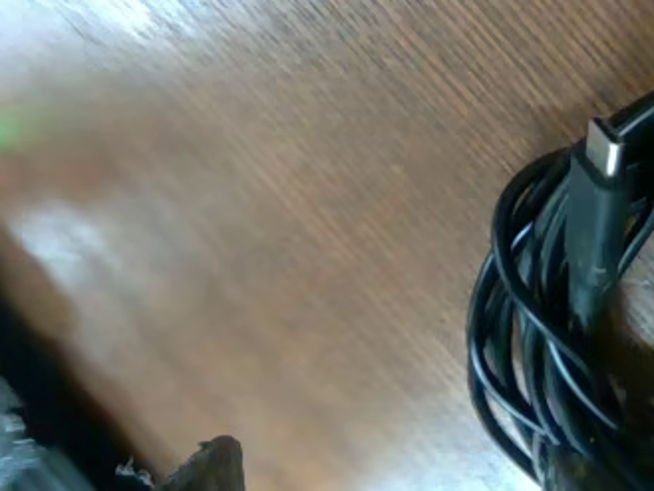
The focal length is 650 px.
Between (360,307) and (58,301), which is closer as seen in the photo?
(360,307)

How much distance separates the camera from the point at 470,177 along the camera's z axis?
0.142m

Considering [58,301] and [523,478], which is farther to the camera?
[58,301]

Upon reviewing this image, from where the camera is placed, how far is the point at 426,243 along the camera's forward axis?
15.5 centimetres

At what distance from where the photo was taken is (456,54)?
13.4cm

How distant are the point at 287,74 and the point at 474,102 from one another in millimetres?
49

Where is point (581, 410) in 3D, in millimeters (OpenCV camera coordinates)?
(55, 36, 134)

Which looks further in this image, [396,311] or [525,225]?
[396,311]

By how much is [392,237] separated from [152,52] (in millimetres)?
85

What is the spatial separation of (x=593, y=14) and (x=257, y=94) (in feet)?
0.279

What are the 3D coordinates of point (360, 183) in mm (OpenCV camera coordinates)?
(9, -15, 159)

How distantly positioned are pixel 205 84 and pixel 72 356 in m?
0.143

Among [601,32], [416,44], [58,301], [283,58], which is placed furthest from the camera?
[58,301]

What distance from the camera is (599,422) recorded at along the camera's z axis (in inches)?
5.23

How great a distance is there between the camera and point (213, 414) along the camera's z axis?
0.229m

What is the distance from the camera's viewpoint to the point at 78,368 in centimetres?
26.9

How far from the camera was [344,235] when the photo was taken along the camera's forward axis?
0.168m

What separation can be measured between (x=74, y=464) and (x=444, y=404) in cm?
16.4

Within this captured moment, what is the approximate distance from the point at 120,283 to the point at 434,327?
0.393 feet

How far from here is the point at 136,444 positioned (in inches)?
10.46

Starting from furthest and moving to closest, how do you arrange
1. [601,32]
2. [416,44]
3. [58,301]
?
[58,301] → [416,44] → [601,32]

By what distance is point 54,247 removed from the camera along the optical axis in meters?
0.245

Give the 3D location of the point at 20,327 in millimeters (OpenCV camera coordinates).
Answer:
(-125, 33, 280)
